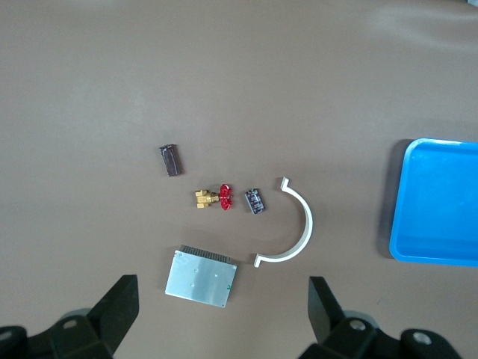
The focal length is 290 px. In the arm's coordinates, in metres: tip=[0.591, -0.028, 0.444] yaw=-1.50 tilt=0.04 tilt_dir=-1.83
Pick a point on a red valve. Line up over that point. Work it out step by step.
Red valve: pixel (225, 192)
Where the gripper would land: (228, 193)
Error right in the image ≈ -0.006 m
Error up in the image ≈ 0.001 m
Image right, in the arm's axes = (cos(yaw), sin(yaw)) = (cos(-1.50), sin(-1.50)) = (0.071, -0.997)
Image up, in the arm's axes = (-sin(yaw), cos(yaw)) = (0.997, 0.071)
Move = error right * image right + error up * image up = -0.006 * (0.071, -0.997) + 0.001 * (0.997, 0.071) = (0.001, 0.006) m
Goal = tip + move = (0.591, -0.028) + (0.001, 0.006) = (0.592, -0.022) m
Length of the move = sqrt(0.001^2 + 0.006^2) = 0.006 m
Already lined up (within 0.02 m)? 0.006 < 0.02, so yes
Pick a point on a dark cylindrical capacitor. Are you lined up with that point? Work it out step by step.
Dark cylindrical capacitor: pixel (168, 151)
Where the gripper would land: (228, 193)
Error right in the image ≈ -0.116 m
Error up in the image ≈ 0.083 m
Image right, in the arm's axes = (cos(yaw), sin(yaw)) = (cos(-1.50), sin(-1.50)) = (0.071, -0.997)
Image up, in the arm's axes = (-sin(yaw), cos(yaw)) = (0.997, 0.071)
Move = error right * image right + error up * image up = -0.116 * (0.071, -0.997) + 0.083 * (0.997, 0.071) = (0.075, 0.122) m
Goal = tip + move = (0.591, -0.028) + (0.075, 0.122) = (0.666, 0.094) m
Length of the move = sqrt(0.075^2 + 0.122^2) = 0.143 m
Lined up (within 0.02 m)? 0.143 >= 0.02, so no
